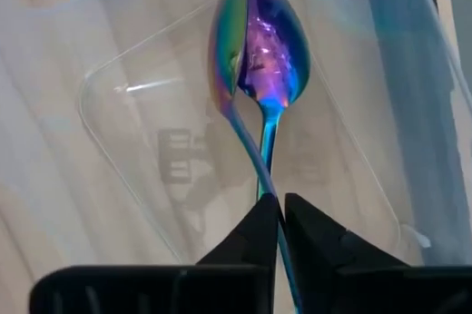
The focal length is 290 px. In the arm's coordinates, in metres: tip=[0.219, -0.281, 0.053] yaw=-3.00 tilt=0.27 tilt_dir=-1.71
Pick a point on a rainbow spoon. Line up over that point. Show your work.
Rainbow spoon: at (263, 52)
Where the gripper would land: (268, 176)
Error right in the picture ≈ -0.007 m
Error up in the picture ≈ 0.057 m
Picture right, in the arm's axes = (cos(yaw), sin(yaw)) = (cos(-3.00), sin(-3.00)) = (-0.990, -0.141)
Picture up, in the arm's axes = (-sin(yaw), cos(yaw)) = (0.141, -0.990)
Move = error right · picture right + error up · picture up = -0.007 · (-0.990, -0.141) + 0.057 · (0.141, -0.990) = (0.015, -0.055) m
Goal = tip + move = (0.219, -0.281) + (0.015, -0.055) = (0.234, -0.336) m
Distance to move = √(0.015² + (-0.055)²) = 0.057 m
Already lined up (within 0.02 m)? 0.057 ≥ 0.02, so no
